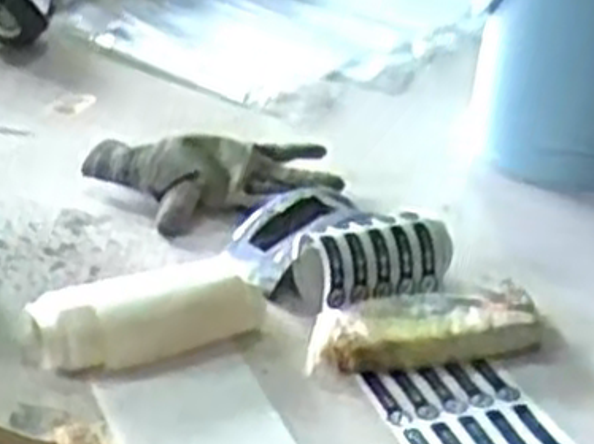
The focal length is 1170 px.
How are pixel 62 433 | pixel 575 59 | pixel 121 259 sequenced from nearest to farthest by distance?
1. pixel 62 433
2. pixel 121 259
3. pixel 575 59

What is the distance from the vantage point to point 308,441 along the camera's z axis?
0.671 m

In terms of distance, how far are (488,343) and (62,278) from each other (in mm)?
297

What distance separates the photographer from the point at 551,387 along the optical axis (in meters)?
0.741

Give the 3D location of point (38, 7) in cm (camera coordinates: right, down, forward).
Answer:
(-26.8, -22.3, 120.7)

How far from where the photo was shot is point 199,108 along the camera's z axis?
109.7cm

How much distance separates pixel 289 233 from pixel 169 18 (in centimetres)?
52.1

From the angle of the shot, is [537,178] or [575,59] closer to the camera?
[537,178]

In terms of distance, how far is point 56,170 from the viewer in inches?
36.52

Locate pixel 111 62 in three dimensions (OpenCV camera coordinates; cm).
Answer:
(-18.4, -15.8, 116.0)

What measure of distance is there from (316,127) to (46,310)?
482 mm

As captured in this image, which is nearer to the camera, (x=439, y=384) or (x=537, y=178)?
(x=439, y=384)

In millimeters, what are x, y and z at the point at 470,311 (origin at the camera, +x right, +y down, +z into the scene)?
(113, 59, 766)

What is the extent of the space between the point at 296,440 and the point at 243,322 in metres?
0.108

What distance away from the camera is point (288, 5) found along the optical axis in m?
1.296

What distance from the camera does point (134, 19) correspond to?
1.207 metres

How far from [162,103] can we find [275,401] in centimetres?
46.9

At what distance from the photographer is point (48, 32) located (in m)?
1.159

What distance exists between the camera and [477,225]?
0.881m

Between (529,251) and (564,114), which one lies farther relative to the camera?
(564,114)

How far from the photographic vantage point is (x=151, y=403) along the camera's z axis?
68.7 centimetres

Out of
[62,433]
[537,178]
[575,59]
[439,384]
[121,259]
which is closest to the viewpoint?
[62,433]

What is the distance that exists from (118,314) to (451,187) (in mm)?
576
